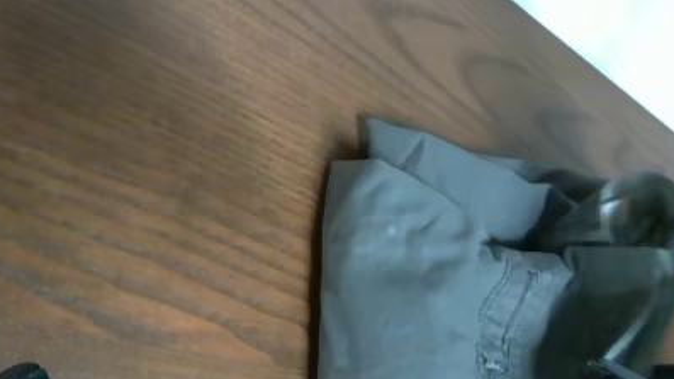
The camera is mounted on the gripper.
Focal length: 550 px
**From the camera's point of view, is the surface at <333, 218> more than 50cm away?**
no

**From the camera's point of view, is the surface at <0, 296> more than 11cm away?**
yes

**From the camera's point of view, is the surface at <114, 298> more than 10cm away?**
yes

